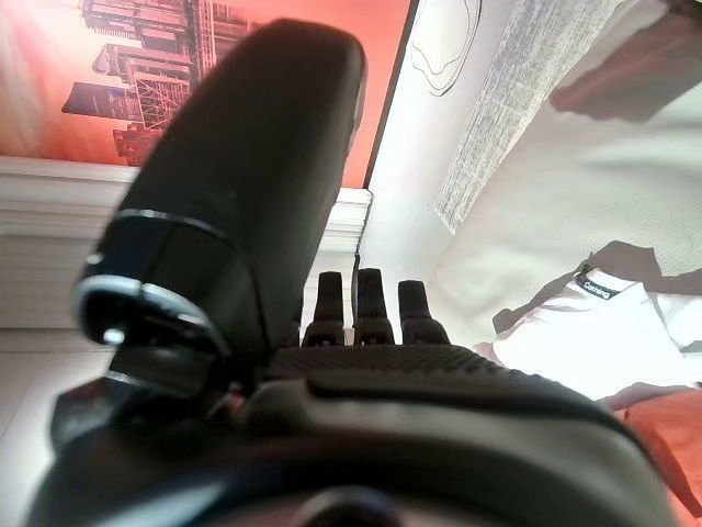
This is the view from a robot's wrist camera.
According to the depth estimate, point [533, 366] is fourteen inches from the camera.
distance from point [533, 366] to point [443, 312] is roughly eleven inches
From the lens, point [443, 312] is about twenty-five inches away.
